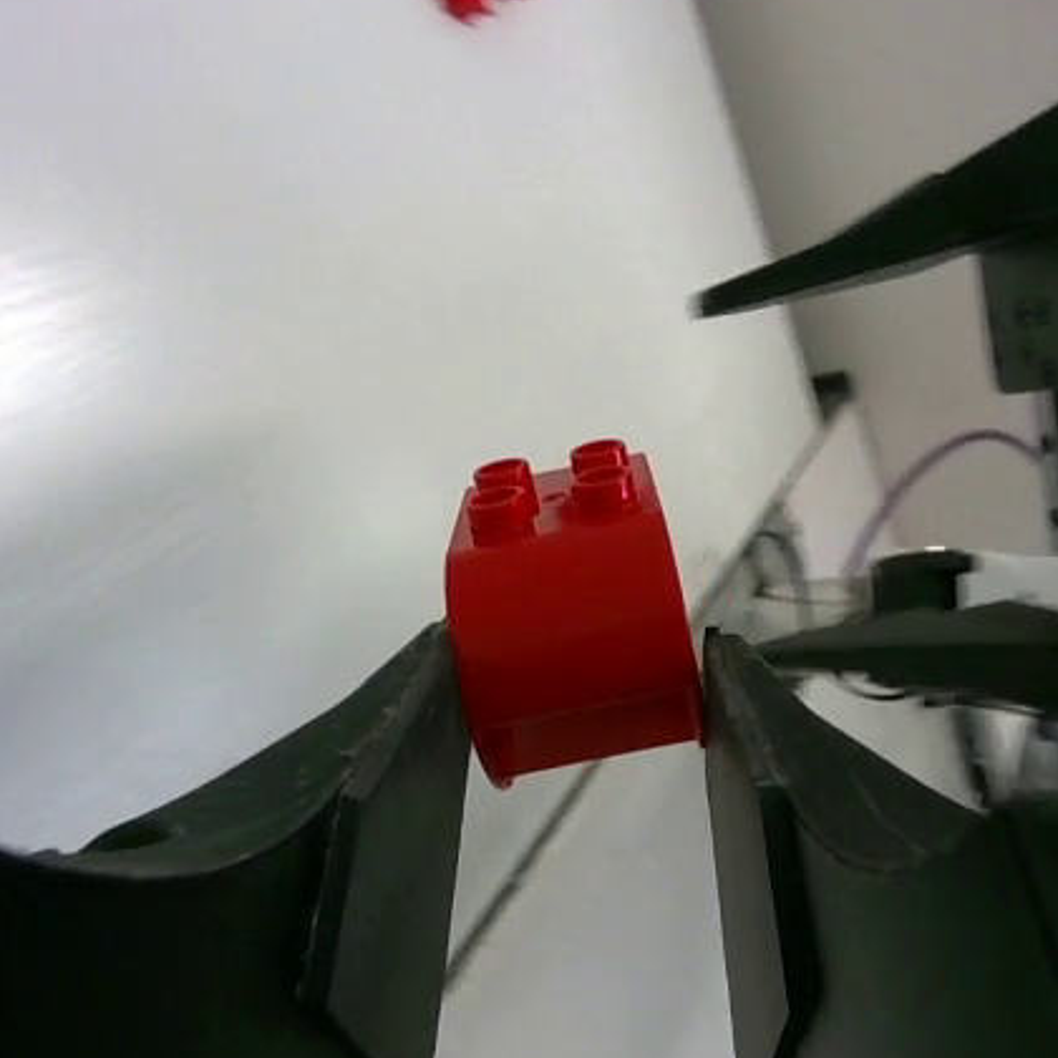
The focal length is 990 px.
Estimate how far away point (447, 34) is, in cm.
49.1
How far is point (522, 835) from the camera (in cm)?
47.7
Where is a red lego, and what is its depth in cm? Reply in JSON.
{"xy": [568, 625], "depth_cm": 13.6}
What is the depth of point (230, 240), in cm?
37.2
